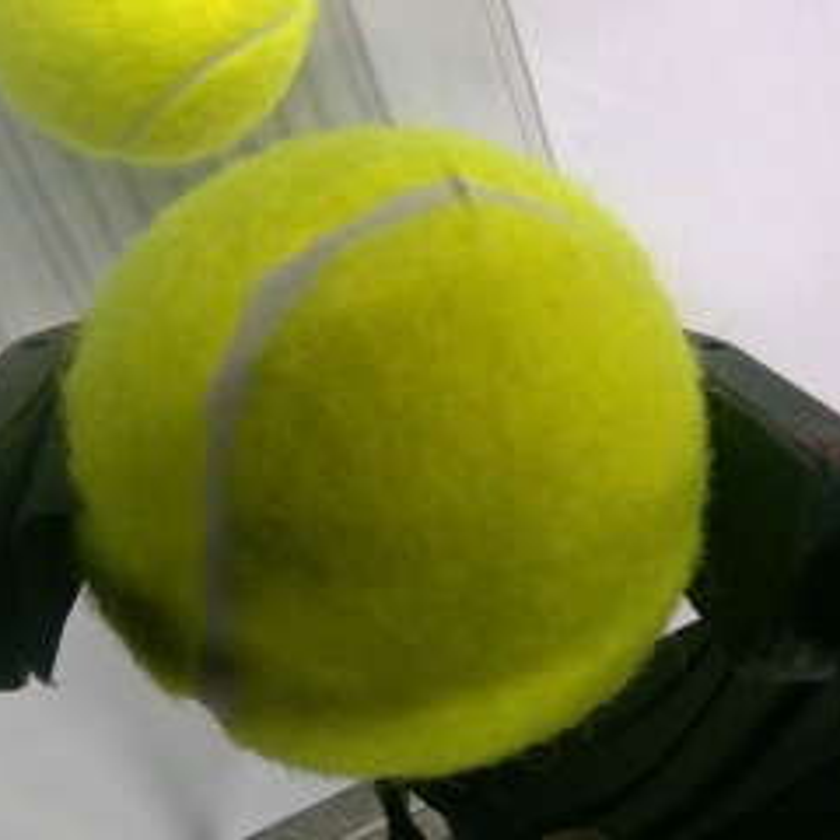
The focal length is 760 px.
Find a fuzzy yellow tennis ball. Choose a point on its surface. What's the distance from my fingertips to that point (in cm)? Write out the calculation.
Where the fingertips would meet: pixel (366, 387), depth: about 10.8 cm
Fuzzy yellow tennis ball: pixel (386, 404), depth: about 5.2 cm
Forward = object depth - fingertip depth = 5.2 - 10.8 = -5.6 cm
Right of the fingertips: about -0.1 cm
Down from the fingertips: about 0.4 cm
Distance = sqrt(forward^2 + right^2 + down^2) = sqrt((-5.6)^2 + (-0.1)^2 + 0.4^2) = 5.6 cm
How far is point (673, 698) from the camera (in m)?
0.330
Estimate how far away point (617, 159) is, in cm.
21.1
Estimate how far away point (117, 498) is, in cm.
6.2
